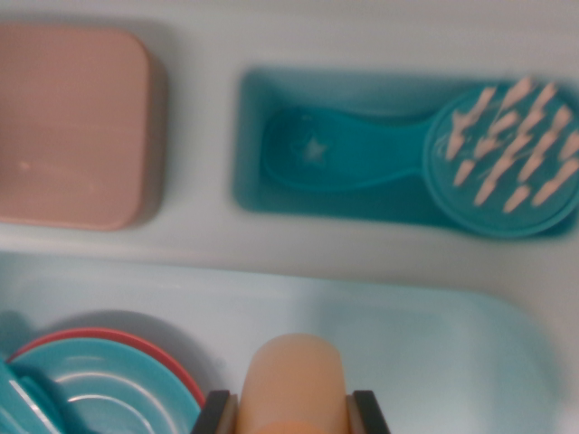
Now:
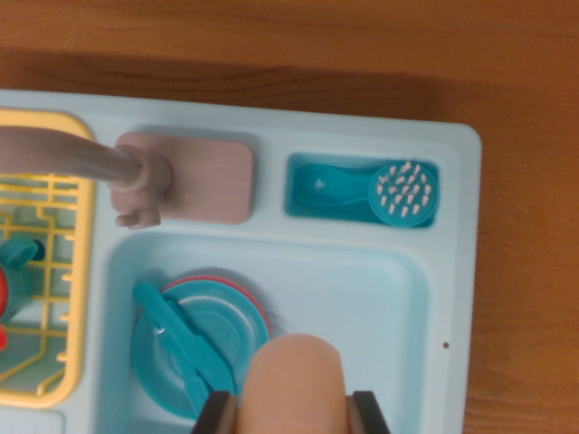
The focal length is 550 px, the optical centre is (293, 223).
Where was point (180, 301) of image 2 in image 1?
[50, 376]
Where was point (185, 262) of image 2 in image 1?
[64, 300]
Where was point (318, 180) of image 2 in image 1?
[313, 139]
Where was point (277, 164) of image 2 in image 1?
[216, 91]
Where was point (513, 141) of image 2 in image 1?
out of view
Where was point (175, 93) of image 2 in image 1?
out of view
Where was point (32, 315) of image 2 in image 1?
out of view
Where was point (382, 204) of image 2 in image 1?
[456, 183]
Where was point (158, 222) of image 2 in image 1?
out of view
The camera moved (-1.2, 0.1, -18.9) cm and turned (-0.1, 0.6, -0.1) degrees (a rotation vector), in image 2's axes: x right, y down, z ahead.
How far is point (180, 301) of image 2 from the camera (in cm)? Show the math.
In image 1: (50, 376)
Lens distortion: small
Without the rotation = (50, 376) rotated by (0.1, -0.6, 0.1) degrees = (43, 375)
Parallax in x = 43 - 180 = -137 px
Pixels from centre = 43 - 293 = -250 px
Depth = (focal length * move right - pixels from centre * move ahead) / parallax = (550 * (-1.2) - (-250) * (-18.9)) / (-137) = (-660 - 4725) / (-137) = -5385 / (-137) = 39.3 cm
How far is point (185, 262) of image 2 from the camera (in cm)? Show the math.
In image 1: (64, 300)
Lens distortion: small
Without the rotation = (64, 300) rotated by (0.1, -0.6, 0.1) degrees = (57, 299)
Parallax in x = 57 - 185 = -128 px
Pixels from centre = 57 - 293 = -236 px
Depth = (focal length * move right - pixels from centre * move ahead) / parallax = (550 * (-1.2) - (-236) * (-18.9)) / (-128) = (-660 - 4460.4) / (-128) = -5120.4 / (-128) = 40.0 cm
